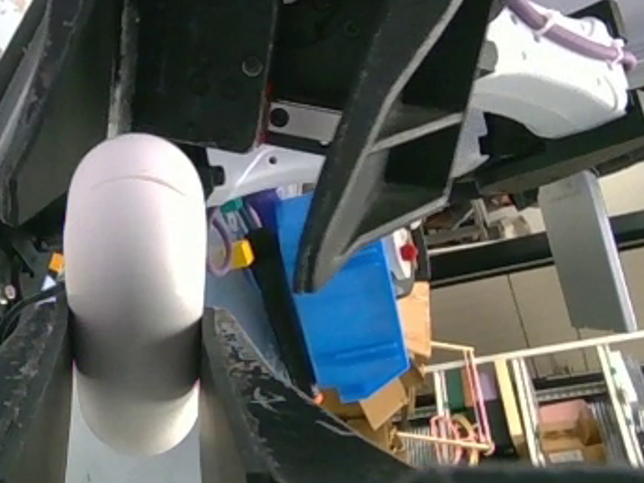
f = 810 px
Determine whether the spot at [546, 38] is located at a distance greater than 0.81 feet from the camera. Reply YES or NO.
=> YES
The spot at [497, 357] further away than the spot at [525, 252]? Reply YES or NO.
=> NO
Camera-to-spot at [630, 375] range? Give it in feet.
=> 14.1 feet
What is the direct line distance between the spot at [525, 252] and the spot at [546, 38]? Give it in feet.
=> 15.5 feet
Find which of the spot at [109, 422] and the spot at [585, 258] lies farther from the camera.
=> the spot at [585, 258]
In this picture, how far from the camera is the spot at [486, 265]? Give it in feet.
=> 16.8 feet
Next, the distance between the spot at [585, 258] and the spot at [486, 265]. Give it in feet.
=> 13.3 feet
